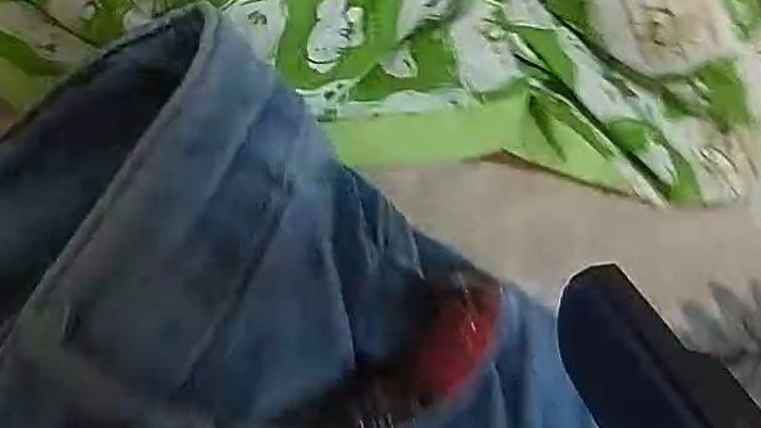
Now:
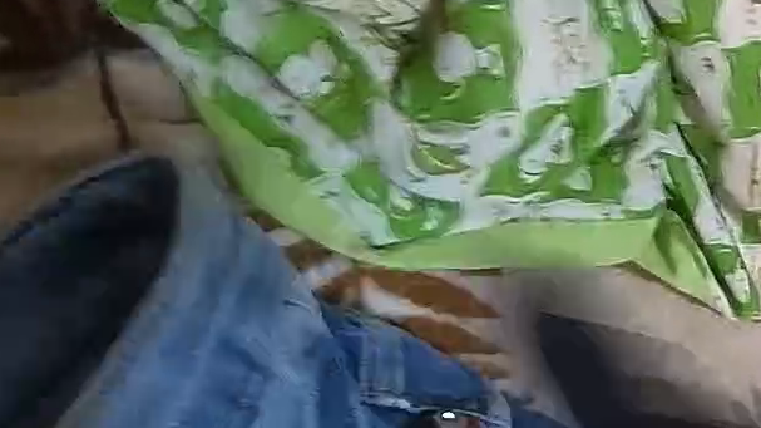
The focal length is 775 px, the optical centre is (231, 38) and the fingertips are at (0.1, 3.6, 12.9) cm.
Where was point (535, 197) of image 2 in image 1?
[337, 88]
